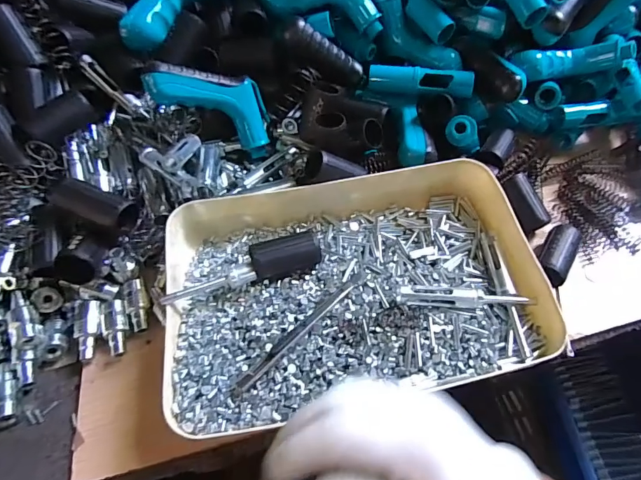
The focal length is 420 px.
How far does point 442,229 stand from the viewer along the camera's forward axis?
0.432m

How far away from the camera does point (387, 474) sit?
0.196 metres

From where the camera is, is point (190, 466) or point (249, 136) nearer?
point (190, 466)

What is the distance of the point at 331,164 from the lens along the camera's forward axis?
0.413 meters

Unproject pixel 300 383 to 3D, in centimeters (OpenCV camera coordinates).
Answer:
(-1.3, 11.0, 32.4)

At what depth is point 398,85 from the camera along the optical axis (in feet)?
1.545

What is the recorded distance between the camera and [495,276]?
1.254ft

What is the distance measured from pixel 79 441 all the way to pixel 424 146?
1.352 feet

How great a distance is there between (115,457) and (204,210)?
0.732 feet

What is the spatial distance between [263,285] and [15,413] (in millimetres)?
221

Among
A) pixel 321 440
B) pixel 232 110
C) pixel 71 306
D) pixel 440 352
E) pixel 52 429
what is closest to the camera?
pixel 321 440

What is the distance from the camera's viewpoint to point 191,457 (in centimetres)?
34.9

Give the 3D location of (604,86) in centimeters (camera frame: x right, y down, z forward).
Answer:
(36.6, -19.8, 49.6)

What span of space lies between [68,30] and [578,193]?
0.582 meters

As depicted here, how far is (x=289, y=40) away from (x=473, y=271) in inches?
12.60

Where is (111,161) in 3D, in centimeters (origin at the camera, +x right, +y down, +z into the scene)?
(-22.2, -8.4, 47.7)

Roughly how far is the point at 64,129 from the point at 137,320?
22.0 cm

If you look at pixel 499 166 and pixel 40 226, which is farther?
pixel 499 166

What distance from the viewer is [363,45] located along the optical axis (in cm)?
51.3

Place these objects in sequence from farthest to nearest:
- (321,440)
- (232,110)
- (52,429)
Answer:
(232,110), (52,429), (321,440)

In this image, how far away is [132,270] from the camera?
420 mm

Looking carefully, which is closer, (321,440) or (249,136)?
(321,440)

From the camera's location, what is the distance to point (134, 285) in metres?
0.419
